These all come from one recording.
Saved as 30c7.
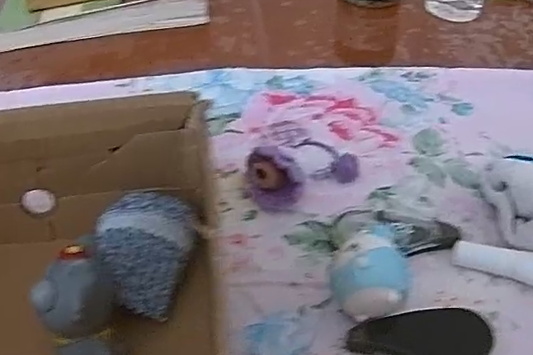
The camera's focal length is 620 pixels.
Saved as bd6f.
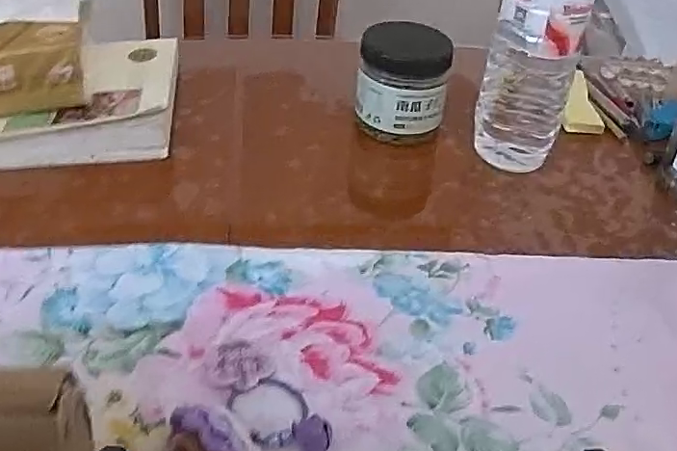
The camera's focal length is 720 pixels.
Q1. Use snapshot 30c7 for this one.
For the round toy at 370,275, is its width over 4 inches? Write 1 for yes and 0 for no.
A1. 0

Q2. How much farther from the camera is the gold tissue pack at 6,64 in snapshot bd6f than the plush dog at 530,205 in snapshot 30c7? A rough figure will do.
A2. 4 inches

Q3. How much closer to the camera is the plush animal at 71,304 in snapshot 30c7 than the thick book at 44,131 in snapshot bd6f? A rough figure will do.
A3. 8 inches

